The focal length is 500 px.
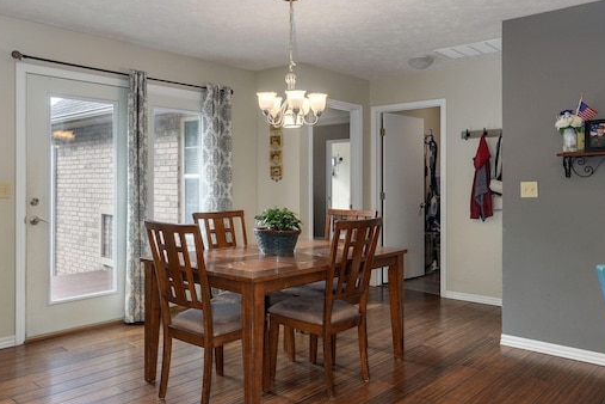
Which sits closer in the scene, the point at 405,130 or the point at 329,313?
the point at 329,313

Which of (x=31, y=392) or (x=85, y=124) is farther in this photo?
(x=85, y=124)

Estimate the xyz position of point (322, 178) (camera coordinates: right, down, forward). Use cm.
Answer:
(35, -40, 859)

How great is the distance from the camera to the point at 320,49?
14.8ft

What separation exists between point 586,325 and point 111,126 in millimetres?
3977

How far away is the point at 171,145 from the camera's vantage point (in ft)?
15.7

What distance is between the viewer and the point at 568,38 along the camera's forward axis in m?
3.50

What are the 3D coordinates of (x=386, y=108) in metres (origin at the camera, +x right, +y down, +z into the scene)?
(0.97, -1.09, 5.80)

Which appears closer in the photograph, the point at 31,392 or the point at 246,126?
the point at 31,392

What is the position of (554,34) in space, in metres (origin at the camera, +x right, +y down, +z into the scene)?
(1.79, -1.19, 3.56)

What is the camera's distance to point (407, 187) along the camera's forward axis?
6.22 metres

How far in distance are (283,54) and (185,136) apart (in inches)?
49.1

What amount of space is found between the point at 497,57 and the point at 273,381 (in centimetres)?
374

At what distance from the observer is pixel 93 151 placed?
4.16 m

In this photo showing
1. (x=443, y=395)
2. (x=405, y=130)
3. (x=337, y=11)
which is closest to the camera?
(x=443, y=395)

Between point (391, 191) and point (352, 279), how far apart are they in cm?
328

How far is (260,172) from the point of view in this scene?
5.40 meters

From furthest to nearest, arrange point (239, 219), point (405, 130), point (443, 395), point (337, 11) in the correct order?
1. point (405, 130)
2. point (239, 219)
3. point (337, 11)
4. point (443, 395)

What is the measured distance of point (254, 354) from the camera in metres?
2.44

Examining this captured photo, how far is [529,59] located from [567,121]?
594mm

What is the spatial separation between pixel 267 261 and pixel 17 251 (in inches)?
82.2

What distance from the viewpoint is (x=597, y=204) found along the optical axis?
3.42 meters

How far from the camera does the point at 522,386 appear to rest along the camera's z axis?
3.02 m
